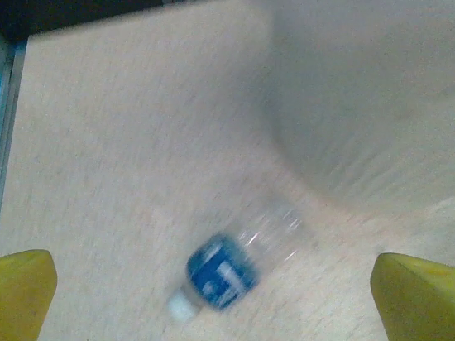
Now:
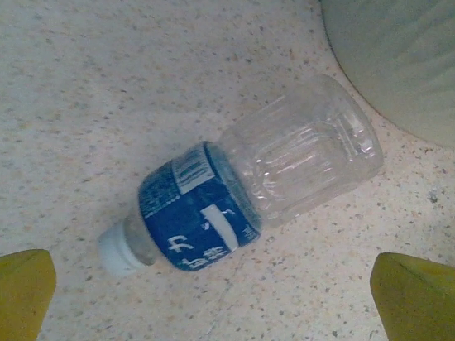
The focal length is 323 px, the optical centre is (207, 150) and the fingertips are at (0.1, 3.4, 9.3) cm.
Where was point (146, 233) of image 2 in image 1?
[193, 291]
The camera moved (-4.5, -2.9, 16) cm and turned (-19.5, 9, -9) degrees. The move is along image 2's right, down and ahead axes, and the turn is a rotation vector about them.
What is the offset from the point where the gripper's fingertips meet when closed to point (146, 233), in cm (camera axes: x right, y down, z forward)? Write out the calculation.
Same point in image 1: (193, 291)
Lens distortion: small
Without the rotation = (193, 291) rotated by (19.5, -9, 9) degrees = (132, 168)
Shift in y = 168 - 233 = -65 px
Pixels from centre = 168 - 150 = 18 px
Depth = (focal length * move down - pixels from centre * move ahead) / shift = (323 * (-2.9) - 18 * 16) / (-65) = (-936.7 - 288) / (-65) = -1224.7 / (-65) = 18.8 cm
Right of the camera = (x - centre x) * depth / focal length = (146 - 207) * 18.8 / 323 = -3.6 cm
Down from the camera = (y - centre y) * depth / focal length = (233 - 150) * 18.8 / 323 = 4.8 cm
Offset = (right, down, depth) - fingertips = (-3.6, 4.8, 18.8) - (0.1, 3.4, 9.3) = (-3.7, 1.4, 9.5) cm
Is that point where the fingertips would close? no
